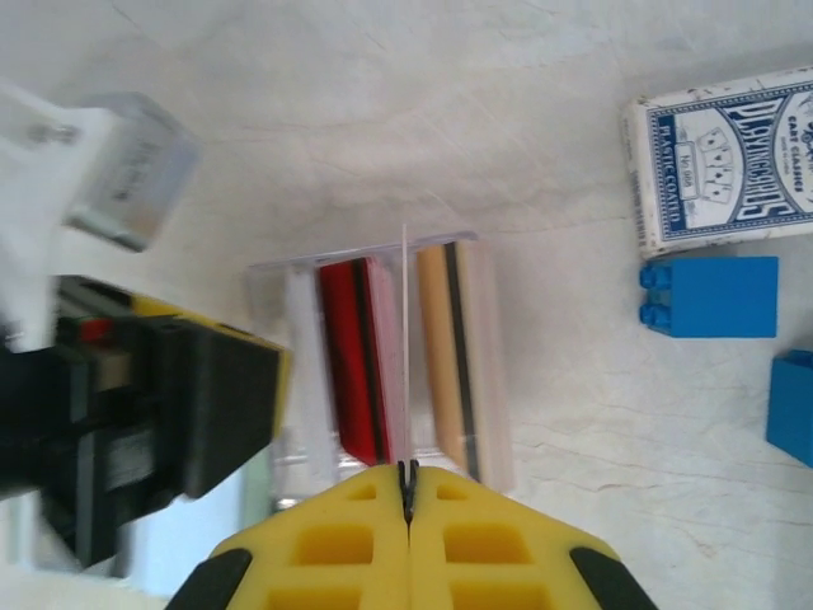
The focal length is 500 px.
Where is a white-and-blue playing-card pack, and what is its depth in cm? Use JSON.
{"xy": [724, 159], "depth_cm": 20.2}
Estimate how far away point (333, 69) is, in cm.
24.5
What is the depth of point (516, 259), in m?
0.237
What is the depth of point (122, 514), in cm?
14.4
